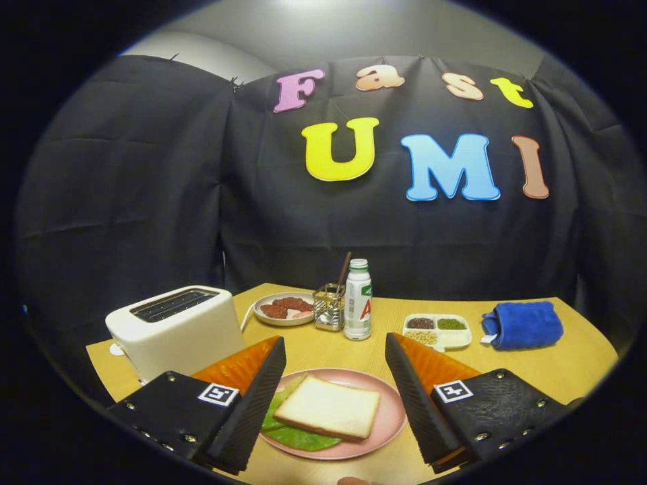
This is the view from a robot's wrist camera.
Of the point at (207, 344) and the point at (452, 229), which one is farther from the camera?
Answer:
The point at (452, 229).
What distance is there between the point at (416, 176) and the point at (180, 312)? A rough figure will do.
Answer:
80 centimeters.
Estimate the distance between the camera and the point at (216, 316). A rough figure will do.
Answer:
29 centimeters.
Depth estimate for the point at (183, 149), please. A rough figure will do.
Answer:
77 centimeters.
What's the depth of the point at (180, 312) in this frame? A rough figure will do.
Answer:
25 centimeters.
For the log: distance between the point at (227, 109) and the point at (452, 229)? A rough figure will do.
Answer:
131 centimeters.
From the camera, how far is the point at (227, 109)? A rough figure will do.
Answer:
94 centimeters.
